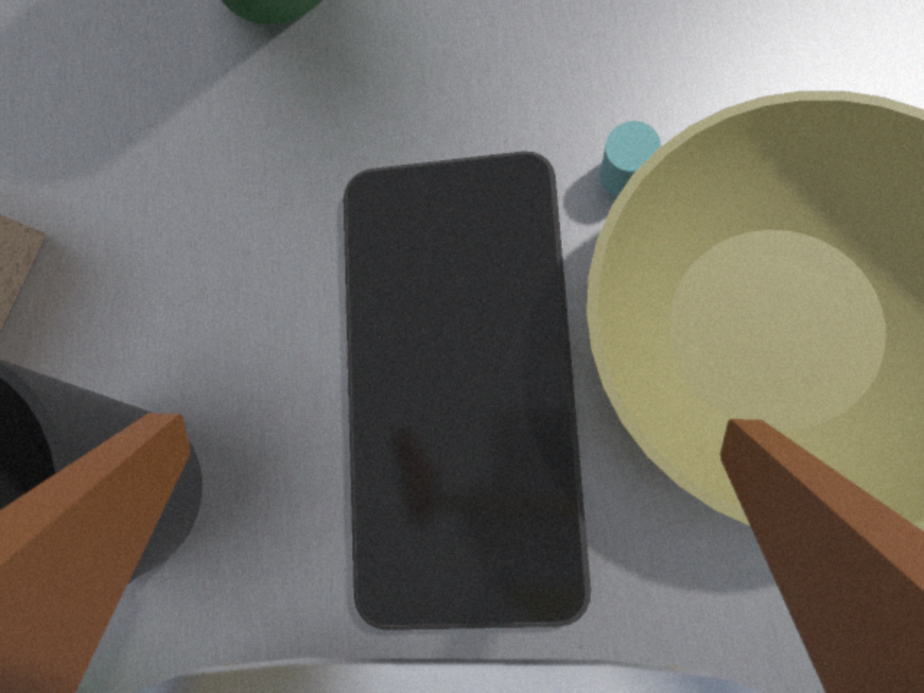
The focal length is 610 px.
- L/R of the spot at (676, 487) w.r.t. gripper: right
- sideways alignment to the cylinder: 5.3 cm right
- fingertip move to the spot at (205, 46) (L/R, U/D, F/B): 10.1 cm left, then 6.5 cm up, then 17.6 cm forward
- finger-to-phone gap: 8.5 cm
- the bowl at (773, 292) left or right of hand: right
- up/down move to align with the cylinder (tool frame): 3.5 cm up
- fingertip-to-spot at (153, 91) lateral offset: 12.1 cm left
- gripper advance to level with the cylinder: 10.4 cm
